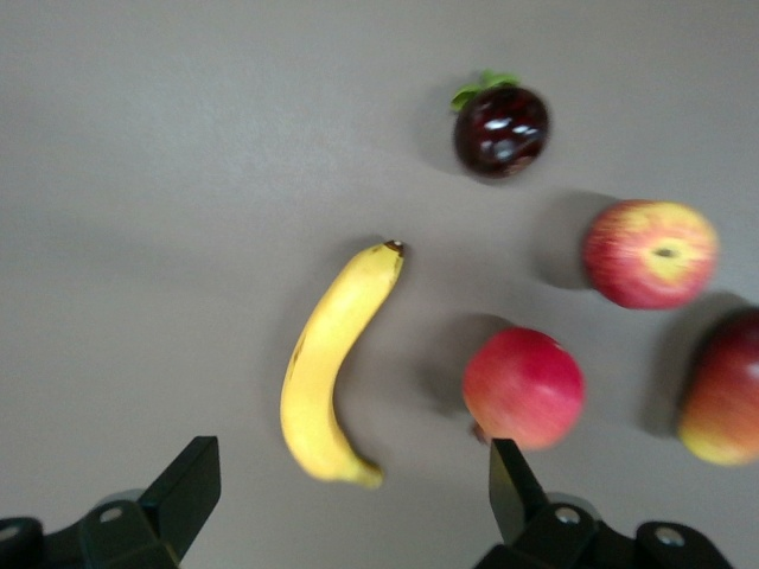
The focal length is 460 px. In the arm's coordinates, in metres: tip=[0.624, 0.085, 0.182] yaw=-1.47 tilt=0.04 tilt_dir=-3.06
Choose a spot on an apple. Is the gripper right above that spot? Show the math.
Apple: at (650, 251)
Going straight down, the gripper lands at: (370, 338)
Error right in the image: about 0.175 m
Error up in the image: about 0.067 m
Image right, in the arm's axes = (cos(yaw), sin(yaw)) = (cos(-1.47), sin(-1.47)) = (0.101, -0.995)
Image up, in the arm's axes = (-sin(yaw), cos(yaw)) = (0.995, 0.101)
Move = error right * image right + error up * image up = 0.175 * (0.101, -0.995) + 0.067 * (0.995, 0.101) = (0.084, -0.167) m
Target = tip + move = (0.624, 0.085) + (0.084, -0.167) = (0.708, -0.082) m
Distance to move = sqrt(0.084^2 + (-0.167)^2) = 0.187 m
Lined up (within 0.02 m)? 0.187 >= 0.02, so no
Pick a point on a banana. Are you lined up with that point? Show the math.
Banana: at (331, 366)
Going straight down, the gripper lands at: (370, 338)
Error right in the image: about -0.026 m
Error up in the image: about -0.011 m
Image right, in the arm's axes = (cos(yaw), sin(yaw)) = (cos(-1.47), sin(-1.47)) = (0.101, -0.995)
Image up, in the arm's axes = (-sin(yaw), cos(yaw)) = (0.995, 0.101)
Move = error right * image right + error up * image up = -0.026 * (0.101, -0.995) + (-0.011) * (0.995, 0.101) = (-0.014, 0.025) m
Target = tip + move = (0.624, 0.085) + (-0.014, 0.025) = (0.610, 0.110) m
Distance to move = sqrt((-0.014)^2 + 0.025^2) = 0.029 m
Lined up (within 0.02 m)? 0.029 >= 0.02, so no
